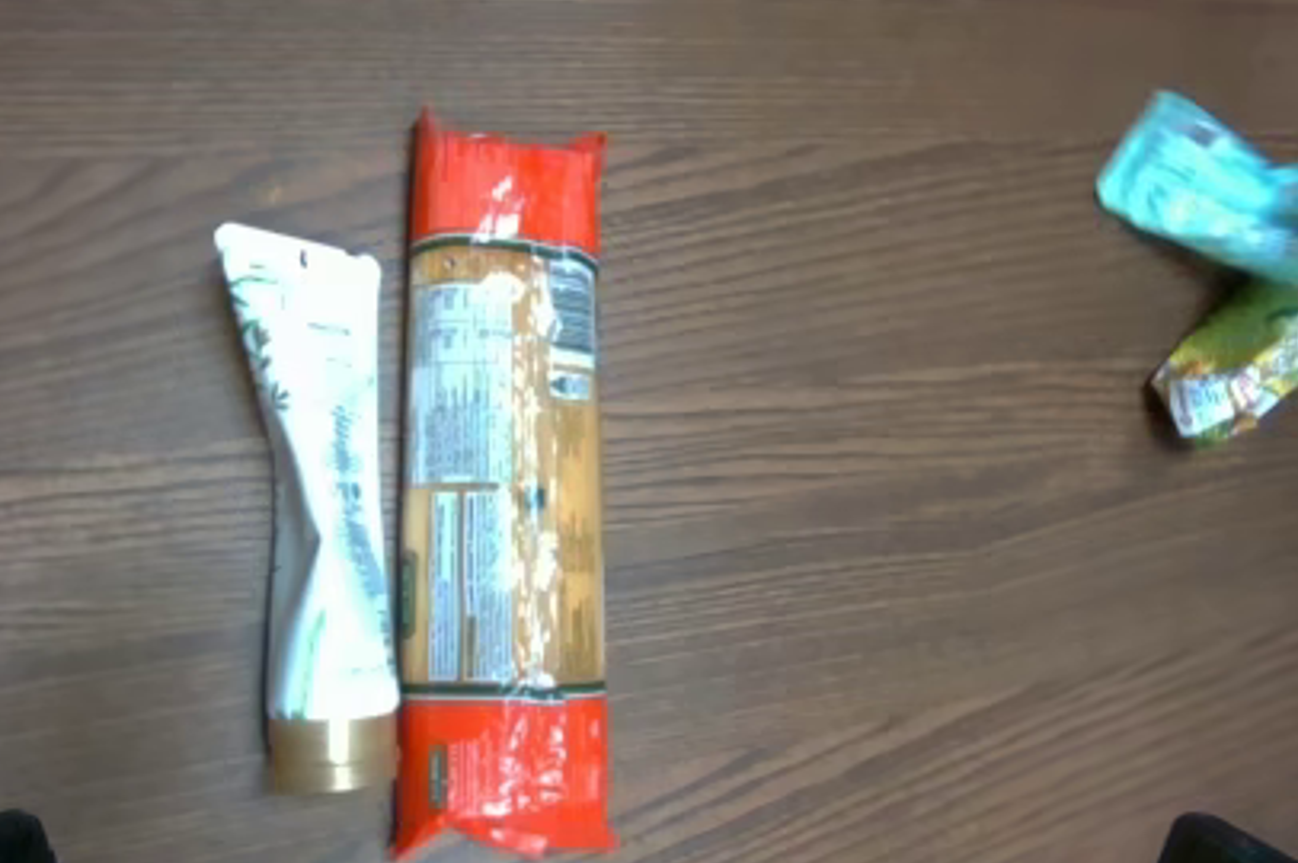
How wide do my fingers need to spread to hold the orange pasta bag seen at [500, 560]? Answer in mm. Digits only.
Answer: 79
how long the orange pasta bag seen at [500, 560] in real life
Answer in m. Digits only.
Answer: 0.285
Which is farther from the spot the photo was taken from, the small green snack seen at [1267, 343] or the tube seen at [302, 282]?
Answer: small green snack
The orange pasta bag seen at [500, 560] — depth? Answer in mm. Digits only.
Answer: 405
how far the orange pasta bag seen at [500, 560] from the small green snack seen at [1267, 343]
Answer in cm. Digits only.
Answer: 42.1
